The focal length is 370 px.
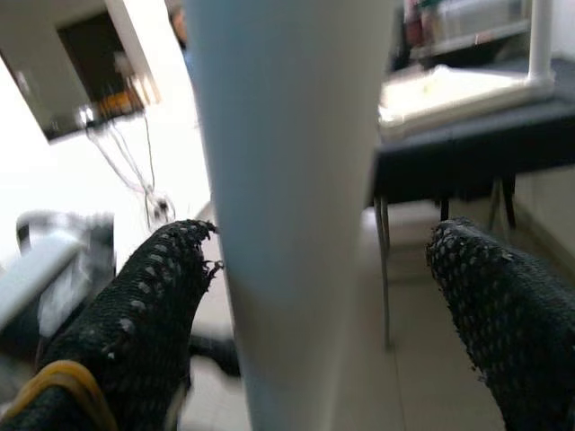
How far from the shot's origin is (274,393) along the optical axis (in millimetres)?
104

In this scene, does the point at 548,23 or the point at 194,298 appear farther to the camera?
the point at 548,23

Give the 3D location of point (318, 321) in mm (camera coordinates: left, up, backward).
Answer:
(-9, -28, -94)

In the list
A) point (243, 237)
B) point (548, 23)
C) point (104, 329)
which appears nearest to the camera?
point (104, 329)

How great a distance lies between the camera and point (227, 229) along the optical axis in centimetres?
8.3

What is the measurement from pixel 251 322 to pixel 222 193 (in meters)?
0.04

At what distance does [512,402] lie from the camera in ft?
0.22

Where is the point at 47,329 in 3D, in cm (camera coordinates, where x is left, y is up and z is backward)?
(7.9, -4.0, -12.3)

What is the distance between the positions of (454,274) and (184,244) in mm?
63

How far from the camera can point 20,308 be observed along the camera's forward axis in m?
0.12

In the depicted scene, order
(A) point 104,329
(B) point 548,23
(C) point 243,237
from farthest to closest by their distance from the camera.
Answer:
1. (B) point 548,23
2. (C) point 243,237
3. (A) point 104,329

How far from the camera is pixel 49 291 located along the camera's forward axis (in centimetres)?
12.5

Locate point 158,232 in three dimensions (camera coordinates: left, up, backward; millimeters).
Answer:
(28, -5, -83)

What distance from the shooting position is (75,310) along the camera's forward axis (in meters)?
0.13

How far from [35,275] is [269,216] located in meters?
0.09

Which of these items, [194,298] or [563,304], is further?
[194,298]

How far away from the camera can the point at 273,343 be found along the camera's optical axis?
0.313ft

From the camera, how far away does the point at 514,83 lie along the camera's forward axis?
32.47 inches

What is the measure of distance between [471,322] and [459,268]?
0.01 meters

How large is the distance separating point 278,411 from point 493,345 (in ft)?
0.21

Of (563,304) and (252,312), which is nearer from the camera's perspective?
(563,304)

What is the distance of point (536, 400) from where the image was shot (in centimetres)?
6.1
